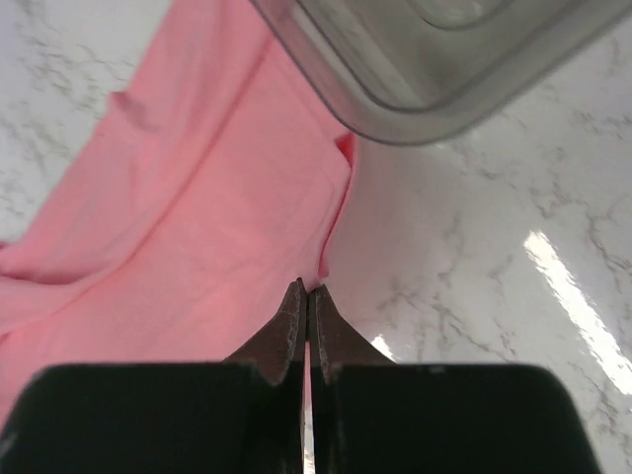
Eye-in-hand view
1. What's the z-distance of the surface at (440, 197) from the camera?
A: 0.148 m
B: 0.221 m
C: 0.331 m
B
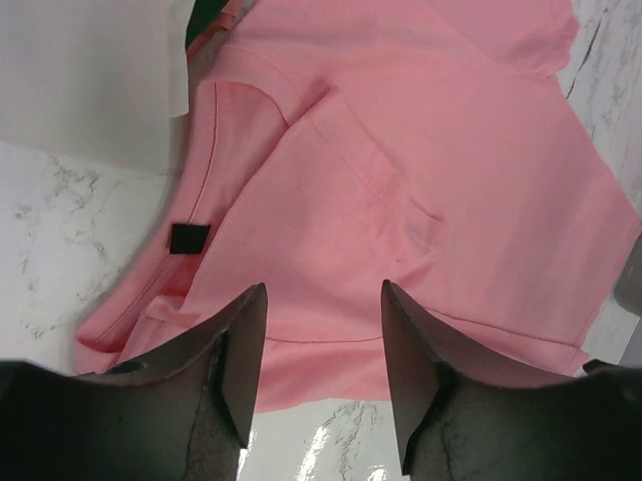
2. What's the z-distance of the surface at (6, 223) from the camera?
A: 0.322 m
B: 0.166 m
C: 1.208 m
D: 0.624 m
B
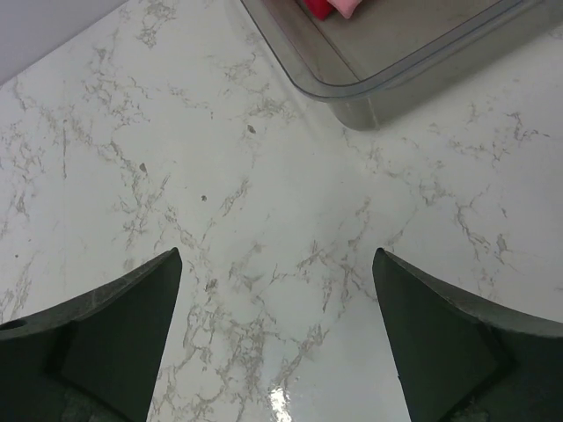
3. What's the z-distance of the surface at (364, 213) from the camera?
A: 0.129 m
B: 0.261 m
B
